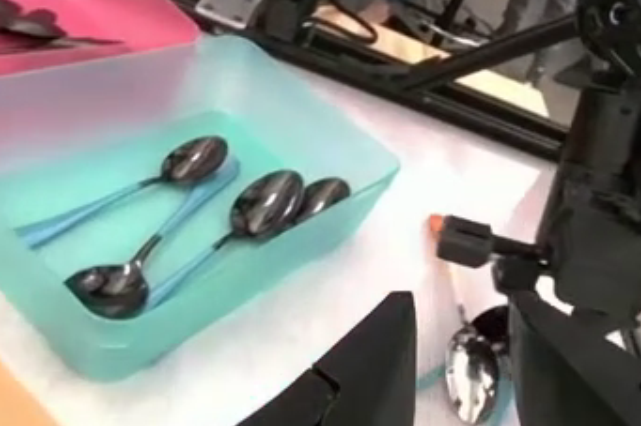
(1) After turning this image 90 degrees to the left, is the dark spoon @ (194, 160) in the top or bottom half?
Solution: Bottom
(2) Which way should the dark spoon @ (194, 160) be pushed to move it toward the nearest side edge of the photo, left or right?
Solution: Left
